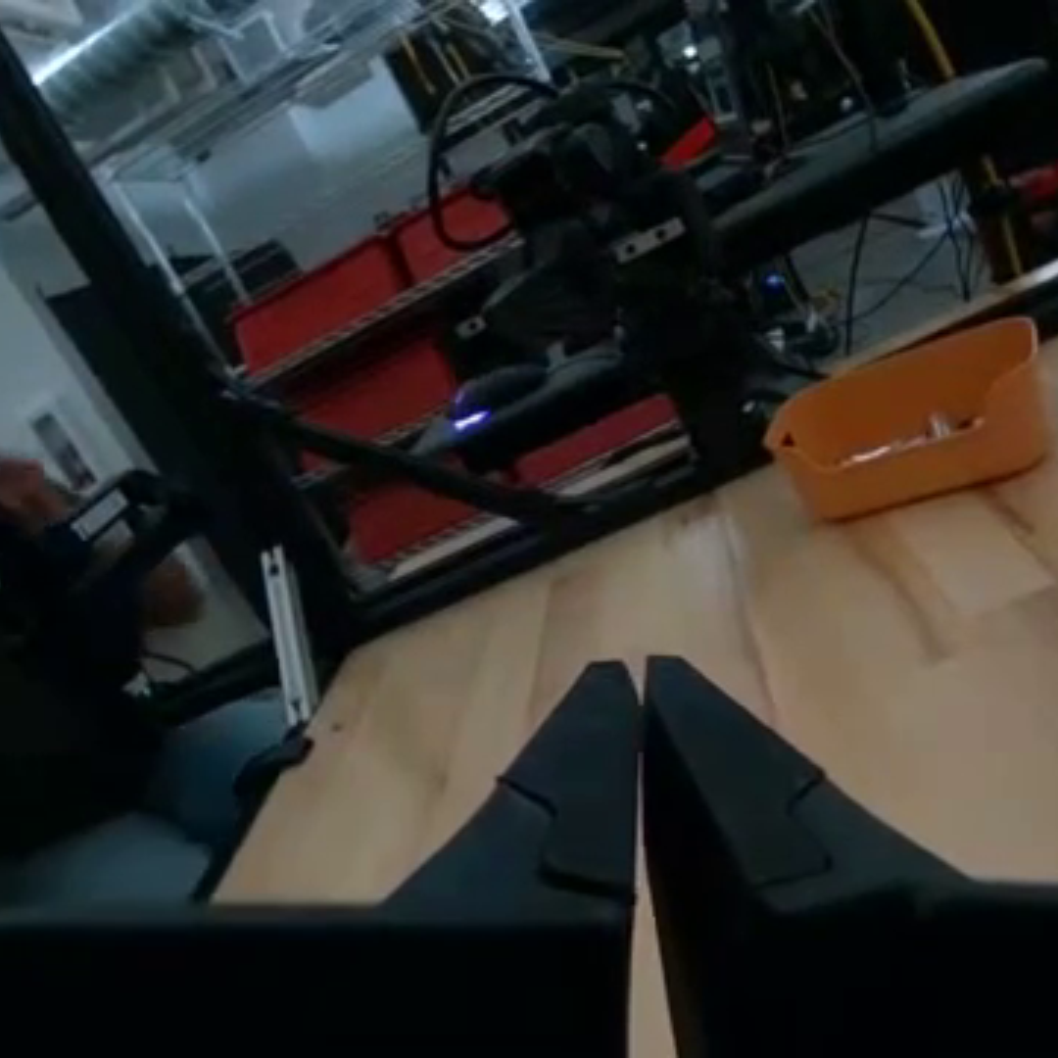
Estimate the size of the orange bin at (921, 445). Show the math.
Real span ≈ 14.0 cm
Edges: (784, 464), (1040, 387)
Span in the image = √((1040 − 784)² + (464 − 387)²) = 267 px
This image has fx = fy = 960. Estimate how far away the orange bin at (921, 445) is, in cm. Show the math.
Depth = focal length × real span / span in the image = 960 × 14.0 / 267 = 50.3 cm
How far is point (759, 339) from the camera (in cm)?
72.6
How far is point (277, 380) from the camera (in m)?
2.703
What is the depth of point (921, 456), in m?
0.531
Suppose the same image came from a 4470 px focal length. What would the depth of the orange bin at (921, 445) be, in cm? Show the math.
Depth = focal length × real span / span in the image = 4470 × 14.0 / 267 = 234.4 cm
